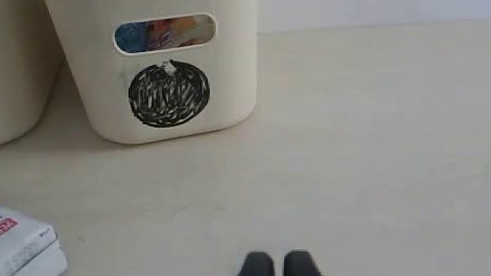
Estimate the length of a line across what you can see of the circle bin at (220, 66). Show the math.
True size ≈ 15.7 cm
Edge pixels: (61, 43), (256, 11)
Apparent size = √((256 - 61)² + (43 - 11)²) = 198 px
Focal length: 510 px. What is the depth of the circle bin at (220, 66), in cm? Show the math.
Distance = focal length · true size / apparent size = 510 · 15.7 / 198 = 40.4 cm
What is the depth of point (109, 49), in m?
0.399
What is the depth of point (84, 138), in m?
0.479
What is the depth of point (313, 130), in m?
0.484
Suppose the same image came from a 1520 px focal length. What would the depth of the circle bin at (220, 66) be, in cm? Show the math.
Distance = focal length · true size / apparent size = 1520 · 15.7 / 198 = 120.5 cm
